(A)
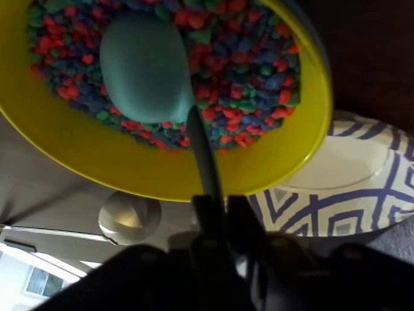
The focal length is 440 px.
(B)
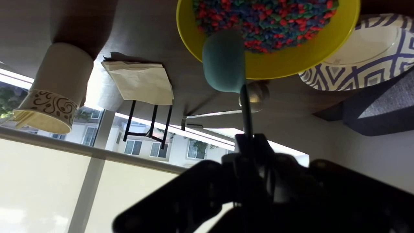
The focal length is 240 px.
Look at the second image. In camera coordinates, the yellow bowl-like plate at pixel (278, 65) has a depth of 33.4 centimetres.
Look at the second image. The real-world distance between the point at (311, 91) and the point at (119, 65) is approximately 41.0 centimetres.
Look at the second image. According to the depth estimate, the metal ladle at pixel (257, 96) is 47.9 centimetres from the camera.
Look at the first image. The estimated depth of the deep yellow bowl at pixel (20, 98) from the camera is 25.8 centimetres.
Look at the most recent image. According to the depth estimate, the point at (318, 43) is 29.1 centimetres from the camera.
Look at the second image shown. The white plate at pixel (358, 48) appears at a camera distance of 33.0 centimetres.
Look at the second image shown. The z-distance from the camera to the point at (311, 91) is 50.2 centimetres.
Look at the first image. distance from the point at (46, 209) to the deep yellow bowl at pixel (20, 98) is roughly 34.2 centimetres
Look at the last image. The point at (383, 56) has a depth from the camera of 32.9 centimetres.
